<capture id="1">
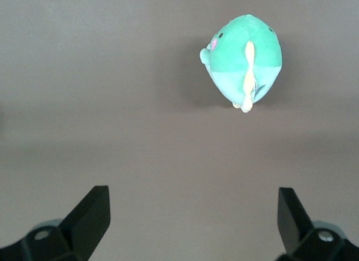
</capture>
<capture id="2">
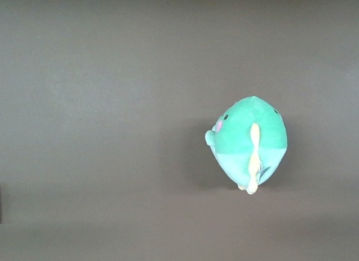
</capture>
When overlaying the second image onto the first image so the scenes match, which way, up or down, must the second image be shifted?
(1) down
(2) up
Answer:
2
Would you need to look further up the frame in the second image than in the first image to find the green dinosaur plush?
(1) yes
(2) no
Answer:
2
